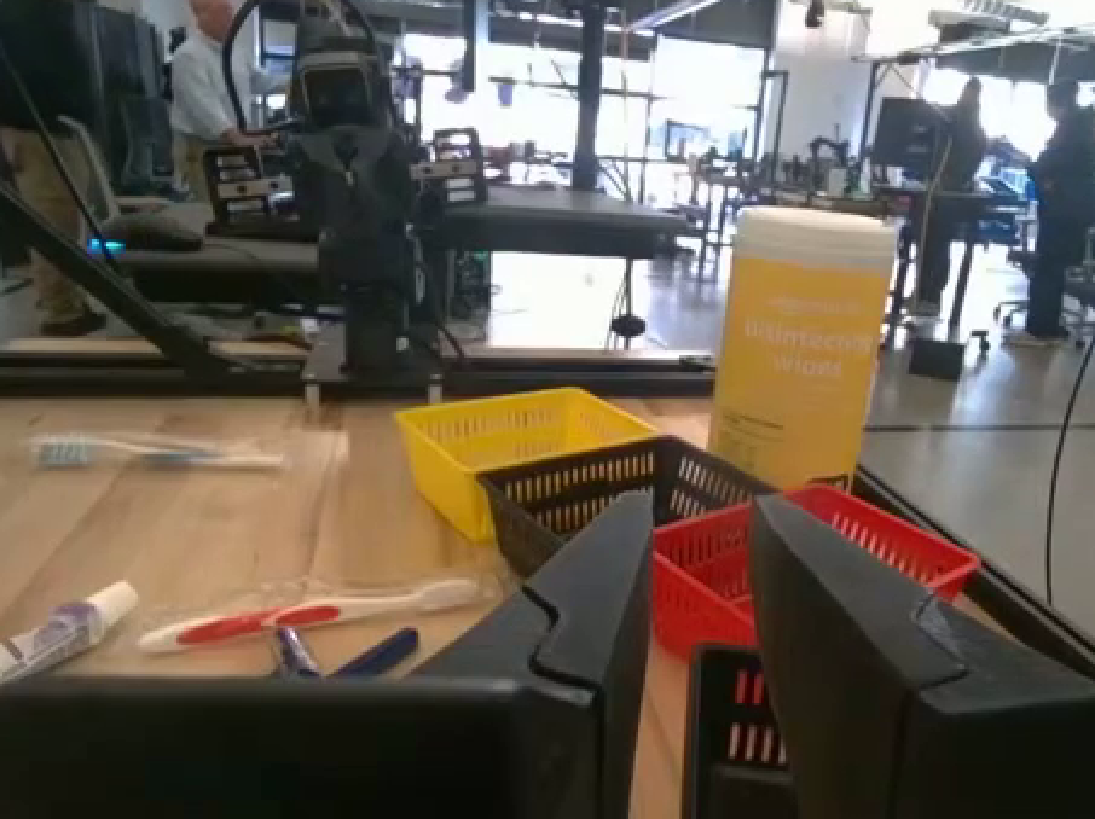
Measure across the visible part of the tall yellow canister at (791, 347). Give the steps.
Real size ≈ 9.9 cm
Endpoints: (724, 338), (875, 359)
Size in the image = sqrt((875 - 724)^2 + (359 - 338)^2) = 152 px
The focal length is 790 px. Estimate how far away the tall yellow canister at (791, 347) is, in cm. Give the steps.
Depth = focal length * real size / size in the image = 790 * 9.9 / 152 = 51.5 cm
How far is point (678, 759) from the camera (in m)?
0.332
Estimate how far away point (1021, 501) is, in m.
2.626
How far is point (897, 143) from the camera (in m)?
3.999
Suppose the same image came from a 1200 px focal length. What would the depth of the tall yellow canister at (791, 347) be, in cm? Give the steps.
Depth = focal length * real size / size in the image = 1200 * 9.9 / 152 = 78.2 cm
